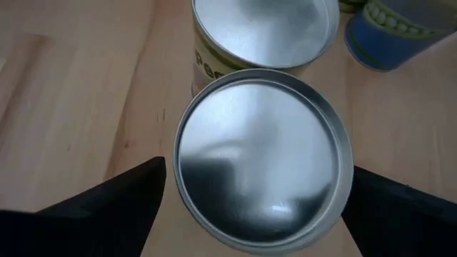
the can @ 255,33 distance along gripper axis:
11 mm.
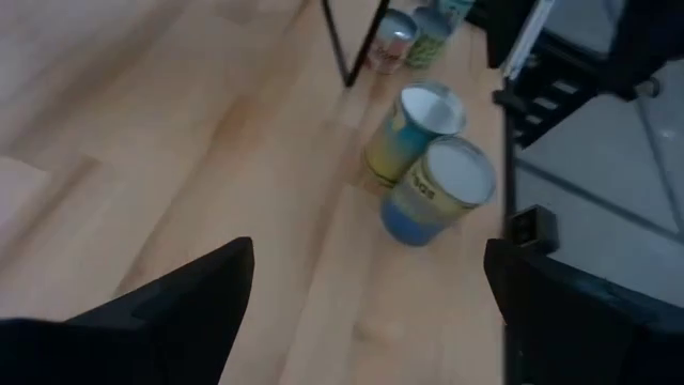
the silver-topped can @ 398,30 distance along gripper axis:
384 mm.
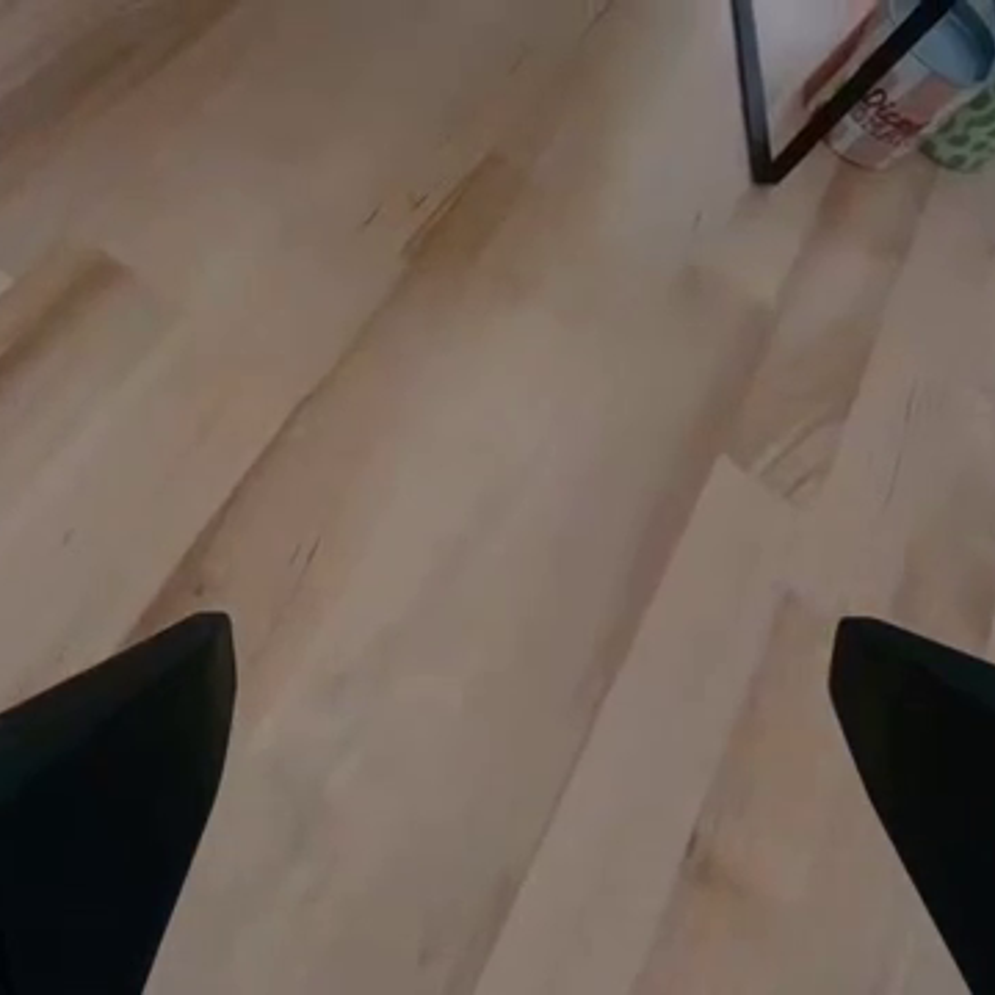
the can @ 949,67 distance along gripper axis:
338 mm.
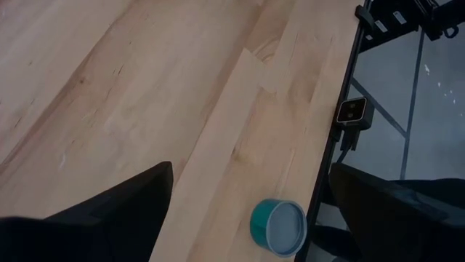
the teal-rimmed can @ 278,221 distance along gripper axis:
134 mm.
